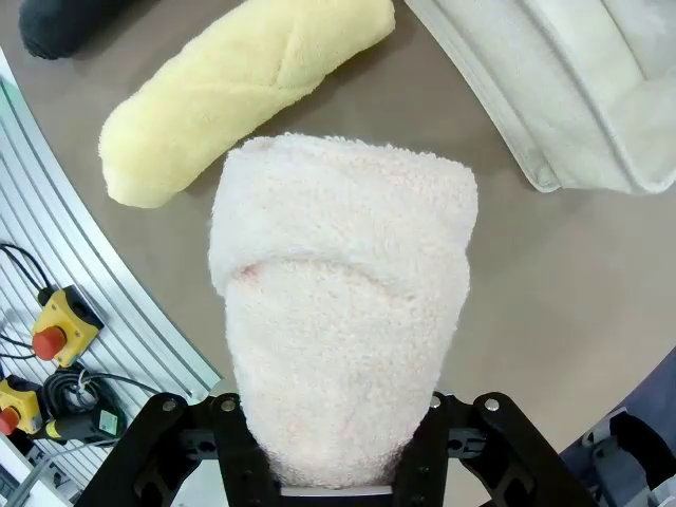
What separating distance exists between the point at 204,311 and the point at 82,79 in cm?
23.8

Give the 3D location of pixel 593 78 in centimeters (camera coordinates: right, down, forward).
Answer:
(23.9, -17.2, 27.4)

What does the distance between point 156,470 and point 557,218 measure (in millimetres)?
343

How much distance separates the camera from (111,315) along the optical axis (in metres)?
0.455

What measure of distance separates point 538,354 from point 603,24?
34.4 cm

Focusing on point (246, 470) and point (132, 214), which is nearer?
point (246, 470)

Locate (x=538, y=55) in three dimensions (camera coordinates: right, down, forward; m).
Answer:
(0.115, -0.119, 0.177)

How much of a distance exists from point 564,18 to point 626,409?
4.412 ft

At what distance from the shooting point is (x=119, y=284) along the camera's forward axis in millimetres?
445

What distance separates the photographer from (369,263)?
7.3cm

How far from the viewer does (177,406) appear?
0.098m

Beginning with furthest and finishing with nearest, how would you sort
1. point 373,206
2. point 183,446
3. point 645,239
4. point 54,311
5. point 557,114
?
point 54,311 → point 645,239 → point 557,114 → point 183,446 → point 373,206

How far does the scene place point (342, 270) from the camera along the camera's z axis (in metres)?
0.074

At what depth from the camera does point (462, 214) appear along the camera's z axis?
8.1 cm

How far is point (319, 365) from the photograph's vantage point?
79 mm

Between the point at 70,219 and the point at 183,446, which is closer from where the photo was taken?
the point at 183,446

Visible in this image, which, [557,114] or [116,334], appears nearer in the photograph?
[557,114]

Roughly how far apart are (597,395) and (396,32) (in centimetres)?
43.5

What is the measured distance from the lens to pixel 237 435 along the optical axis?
8.8 cm

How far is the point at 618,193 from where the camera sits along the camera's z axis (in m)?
0.301

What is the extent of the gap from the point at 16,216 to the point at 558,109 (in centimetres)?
65.0

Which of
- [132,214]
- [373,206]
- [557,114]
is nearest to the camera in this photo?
[373,206]

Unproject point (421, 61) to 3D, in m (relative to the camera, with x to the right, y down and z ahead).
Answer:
(0.066, -0.158, 0.270)
